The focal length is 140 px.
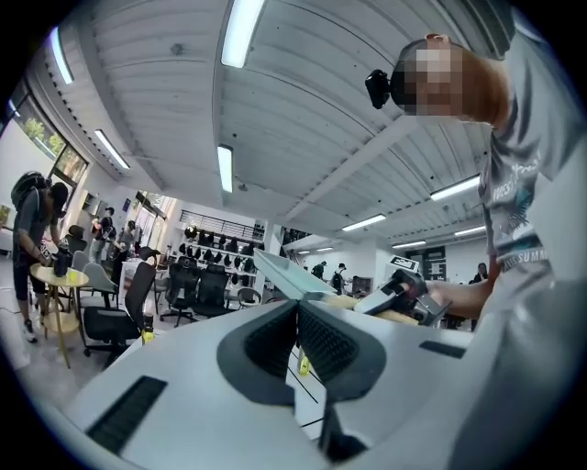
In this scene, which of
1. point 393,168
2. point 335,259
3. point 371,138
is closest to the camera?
point 371,138

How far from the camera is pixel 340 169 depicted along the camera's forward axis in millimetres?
2045

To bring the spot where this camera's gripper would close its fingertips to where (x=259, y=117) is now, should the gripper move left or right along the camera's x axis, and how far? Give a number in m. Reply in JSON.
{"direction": "left", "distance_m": 0.469}

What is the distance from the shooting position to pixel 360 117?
4.041 feet

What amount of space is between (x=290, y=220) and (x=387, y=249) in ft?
12.334

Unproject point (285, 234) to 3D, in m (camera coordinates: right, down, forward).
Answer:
(-0.466, -0.009, 6.051)

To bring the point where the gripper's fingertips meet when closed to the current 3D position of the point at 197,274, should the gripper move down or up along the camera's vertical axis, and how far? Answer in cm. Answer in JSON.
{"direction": "down", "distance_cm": 59.1}

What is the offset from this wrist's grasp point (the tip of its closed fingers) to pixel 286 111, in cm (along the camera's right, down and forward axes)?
(-12.2, -149.5, 119.8)

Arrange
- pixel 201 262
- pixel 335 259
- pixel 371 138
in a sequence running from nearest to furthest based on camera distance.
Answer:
pixel 371 138, pixel 201 262, pixel 335 259

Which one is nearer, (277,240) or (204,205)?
(204,205)

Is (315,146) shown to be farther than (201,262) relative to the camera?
No

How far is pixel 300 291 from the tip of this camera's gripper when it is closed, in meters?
0.130

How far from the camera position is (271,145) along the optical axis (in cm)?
183.4

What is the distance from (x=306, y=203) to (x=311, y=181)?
660 millimetres

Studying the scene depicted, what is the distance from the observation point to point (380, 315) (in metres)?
0.186

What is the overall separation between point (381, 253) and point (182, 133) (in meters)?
6.114

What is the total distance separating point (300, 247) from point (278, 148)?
3987 millimetres

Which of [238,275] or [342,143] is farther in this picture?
[238,275]

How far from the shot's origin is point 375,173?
6.661ft

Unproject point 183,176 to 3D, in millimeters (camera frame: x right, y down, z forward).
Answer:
(-2673, -1382, 2633)

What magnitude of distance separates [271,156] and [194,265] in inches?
84.72

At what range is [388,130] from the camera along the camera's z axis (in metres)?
1.231

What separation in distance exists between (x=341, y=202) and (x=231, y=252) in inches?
112.24

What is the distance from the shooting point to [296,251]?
5813 mm

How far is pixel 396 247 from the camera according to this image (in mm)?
4475

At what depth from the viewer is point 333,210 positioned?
11.643 feet

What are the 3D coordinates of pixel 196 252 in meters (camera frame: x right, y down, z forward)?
(-2.273, 0.415, 2.766)
